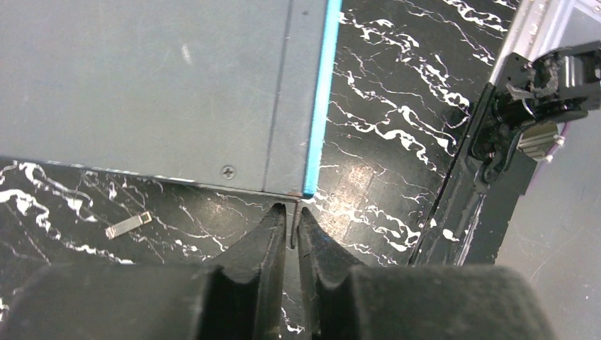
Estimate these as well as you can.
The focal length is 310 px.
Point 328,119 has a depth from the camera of 0.460 metres.
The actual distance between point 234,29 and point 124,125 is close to 0.058 metres.
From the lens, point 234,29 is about 0.124 metres away.
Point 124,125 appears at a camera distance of 0.119 metres.
